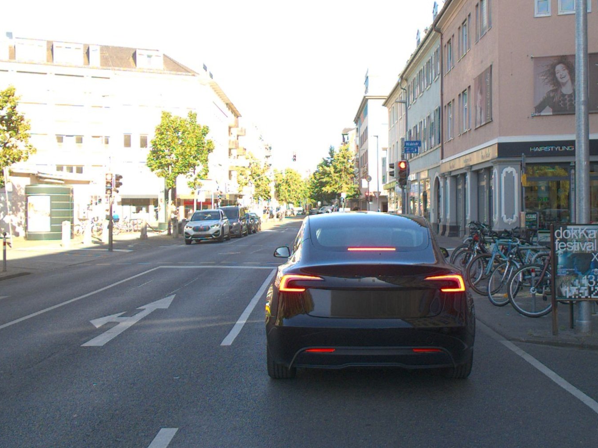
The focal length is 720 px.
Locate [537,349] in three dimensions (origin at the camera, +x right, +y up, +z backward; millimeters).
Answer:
(2577, -1289, -7653)

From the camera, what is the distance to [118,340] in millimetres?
8594

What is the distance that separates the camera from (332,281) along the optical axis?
5750 millimetres

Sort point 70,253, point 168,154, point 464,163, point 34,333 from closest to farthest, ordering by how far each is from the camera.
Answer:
point 34,333 → point 70,253 → point 464,163 → point 168,154

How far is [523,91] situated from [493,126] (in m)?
1.90

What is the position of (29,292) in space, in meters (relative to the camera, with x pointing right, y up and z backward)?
(-5.35, -1.30, -14.75)

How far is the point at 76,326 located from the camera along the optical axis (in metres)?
9.86

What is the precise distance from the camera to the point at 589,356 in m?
7.30

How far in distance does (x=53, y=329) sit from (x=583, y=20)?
755 cm

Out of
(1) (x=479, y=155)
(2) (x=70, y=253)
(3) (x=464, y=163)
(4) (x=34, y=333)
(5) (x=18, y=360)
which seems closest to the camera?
(5) (x=18, y=360)

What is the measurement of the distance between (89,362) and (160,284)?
770 cm

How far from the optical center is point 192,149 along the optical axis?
147 feet

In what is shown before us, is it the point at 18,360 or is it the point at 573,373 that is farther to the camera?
the point at 18,360

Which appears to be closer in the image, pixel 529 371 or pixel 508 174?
pixel 529 371

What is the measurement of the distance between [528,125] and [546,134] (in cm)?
77

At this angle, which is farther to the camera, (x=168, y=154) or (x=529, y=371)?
(x=168, y=154)

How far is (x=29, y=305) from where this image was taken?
1253cm

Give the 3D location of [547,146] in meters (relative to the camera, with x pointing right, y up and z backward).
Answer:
(9.24, 2.73, -26.17)

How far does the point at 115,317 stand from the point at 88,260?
48.8 ft

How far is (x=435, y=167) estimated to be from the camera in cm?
4192

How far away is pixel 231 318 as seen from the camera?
1011 centimetres

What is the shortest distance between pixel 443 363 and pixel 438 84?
36.9m

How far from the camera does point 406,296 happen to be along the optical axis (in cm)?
572
